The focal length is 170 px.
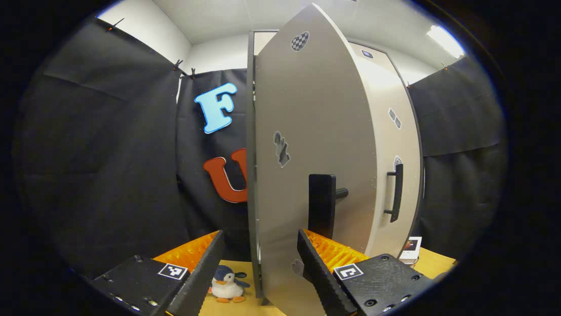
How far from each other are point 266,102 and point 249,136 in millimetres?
89

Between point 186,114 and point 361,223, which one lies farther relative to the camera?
point 186,114

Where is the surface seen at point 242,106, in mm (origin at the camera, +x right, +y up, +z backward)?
(-221, 345, -911)

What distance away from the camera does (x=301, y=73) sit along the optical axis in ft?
0.73

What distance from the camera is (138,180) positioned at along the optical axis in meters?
0.51

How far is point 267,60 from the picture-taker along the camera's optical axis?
312 millimetres

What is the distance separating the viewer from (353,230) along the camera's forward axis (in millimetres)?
147

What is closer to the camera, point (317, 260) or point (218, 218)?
point (317, 260)

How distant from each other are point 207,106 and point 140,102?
427 millimetres

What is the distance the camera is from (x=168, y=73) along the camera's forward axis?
0.64 metres

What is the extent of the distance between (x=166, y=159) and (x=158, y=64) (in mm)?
597

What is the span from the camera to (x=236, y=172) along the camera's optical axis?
2.949 ft

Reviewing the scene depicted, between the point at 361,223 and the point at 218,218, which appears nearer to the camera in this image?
the point at 361,223

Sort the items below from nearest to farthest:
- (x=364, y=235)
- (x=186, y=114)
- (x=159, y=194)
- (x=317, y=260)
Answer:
(x=317, y=260)
(x=364, y=235)
(x=159, y=194)
(x=186, y=114)

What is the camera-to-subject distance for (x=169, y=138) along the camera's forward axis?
2.395 ft

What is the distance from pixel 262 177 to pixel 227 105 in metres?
0.75

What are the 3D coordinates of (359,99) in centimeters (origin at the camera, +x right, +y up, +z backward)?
(8.4, 6.9, -14.7)

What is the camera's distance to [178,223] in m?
0.73

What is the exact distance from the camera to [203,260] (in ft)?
0.26

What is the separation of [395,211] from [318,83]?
0.891ft

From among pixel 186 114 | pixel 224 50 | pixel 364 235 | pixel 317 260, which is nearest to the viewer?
pixel 317 260

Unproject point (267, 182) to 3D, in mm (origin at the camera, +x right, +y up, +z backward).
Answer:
(-26, -53, -312)

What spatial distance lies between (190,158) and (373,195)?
93.0 cm
